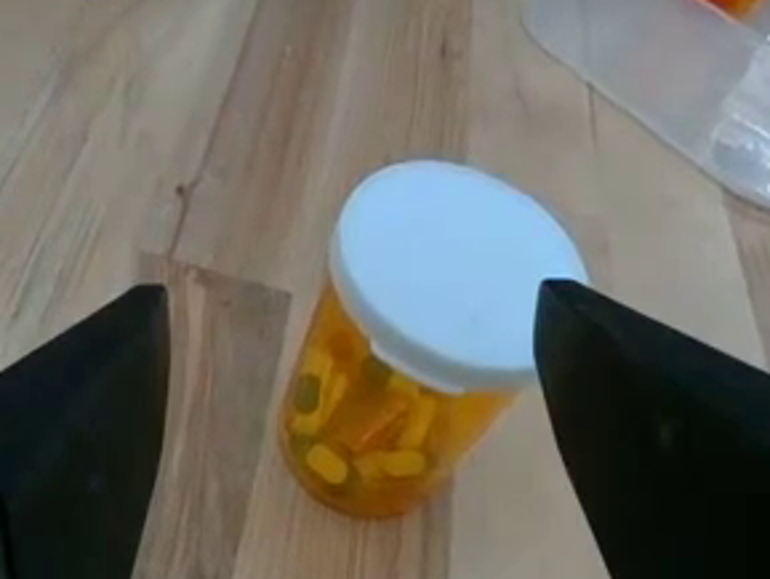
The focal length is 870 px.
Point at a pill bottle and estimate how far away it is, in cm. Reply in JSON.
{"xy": [416, 364], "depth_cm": 14.3}
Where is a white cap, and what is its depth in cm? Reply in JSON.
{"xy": [451, 244], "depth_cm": 15.5}
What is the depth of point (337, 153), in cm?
26.4
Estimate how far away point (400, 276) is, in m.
0.148
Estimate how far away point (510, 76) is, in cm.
31.0
